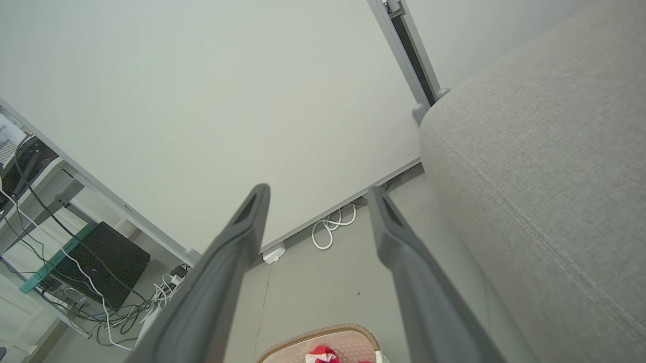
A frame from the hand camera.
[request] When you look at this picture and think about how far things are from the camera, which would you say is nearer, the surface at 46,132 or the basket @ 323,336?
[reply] The basket @ 323,336.
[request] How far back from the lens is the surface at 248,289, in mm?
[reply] 935 mm.
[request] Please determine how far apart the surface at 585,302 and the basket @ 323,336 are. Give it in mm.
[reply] 408 mm.
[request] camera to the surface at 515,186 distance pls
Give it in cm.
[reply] 23 cm.
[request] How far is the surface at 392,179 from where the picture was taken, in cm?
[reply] 92 cm.
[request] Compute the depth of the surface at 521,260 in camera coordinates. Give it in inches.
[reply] 8 in.
